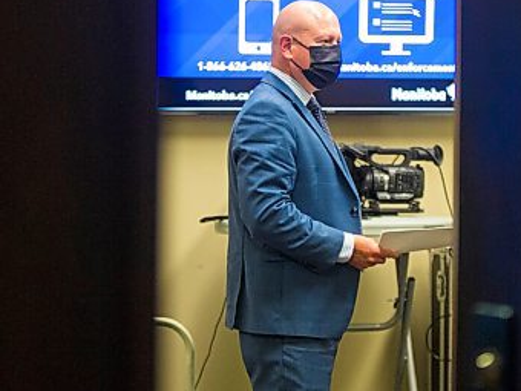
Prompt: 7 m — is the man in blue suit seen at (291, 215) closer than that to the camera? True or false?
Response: true

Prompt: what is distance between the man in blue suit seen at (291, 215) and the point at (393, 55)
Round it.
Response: 1.3 m

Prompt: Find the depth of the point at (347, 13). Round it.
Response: 5.9 m

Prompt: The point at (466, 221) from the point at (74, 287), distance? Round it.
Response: 0.9 m

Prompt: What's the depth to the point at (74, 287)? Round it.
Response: 2.8 m

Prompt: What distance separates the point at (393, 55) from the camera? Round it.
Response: 5.9 m

